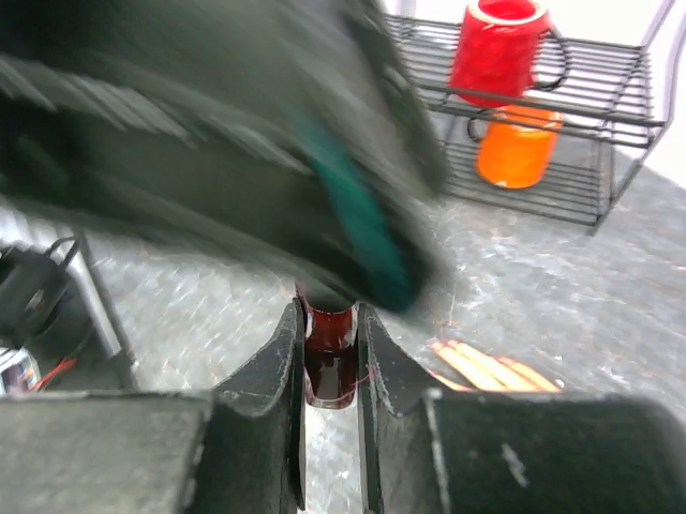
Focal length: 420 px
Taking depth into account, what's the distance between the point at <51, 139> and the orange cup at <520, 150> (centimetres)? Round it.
53 cm.

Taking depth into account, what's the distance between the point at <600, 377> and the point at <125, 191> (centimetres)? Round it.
48 cm.

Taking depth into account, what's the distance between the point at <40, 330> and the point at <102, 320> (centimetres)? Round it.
7 cm.

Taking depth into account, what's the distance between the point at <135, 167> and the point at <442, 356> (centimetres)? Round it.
40 cm.

